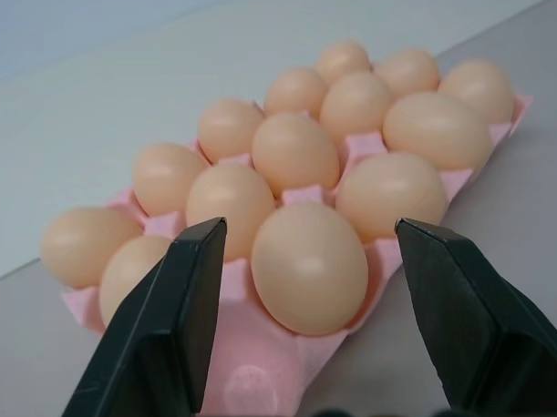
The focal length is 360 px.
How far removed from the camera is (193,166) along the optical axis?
0.177 metres

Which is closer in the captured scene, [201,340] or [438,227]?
[201,340]

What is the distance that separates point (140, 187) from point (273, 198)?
0.229ft

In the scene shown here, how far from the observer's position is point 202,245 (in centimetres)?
7.8

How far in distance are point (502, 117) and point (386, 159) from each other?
8.3 centimetres

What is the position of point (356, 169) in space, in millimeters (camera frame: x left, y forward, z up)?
(-33, 151, 16)

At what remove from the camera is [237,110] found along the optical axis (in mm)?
194

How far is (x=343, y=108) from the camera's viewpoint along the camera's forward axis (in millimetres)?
187

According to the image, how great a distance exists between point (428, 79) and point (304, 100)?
0.070 m

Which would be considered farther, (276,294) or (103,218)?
(103,218)

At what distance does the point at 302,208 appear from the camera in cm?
12.8

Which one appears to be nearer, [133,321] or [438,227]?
[133,321]

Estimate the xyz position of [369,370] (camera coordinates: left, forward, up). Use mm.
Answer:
(-34, 133, -61)

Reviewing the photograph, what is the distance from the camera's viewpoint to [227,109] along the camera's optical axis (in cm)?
19.5

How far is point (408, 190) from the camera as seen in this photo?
0.445ft

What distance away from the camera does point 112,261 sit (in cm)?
13.3

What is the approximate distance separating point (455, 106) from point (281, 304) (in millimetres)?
119
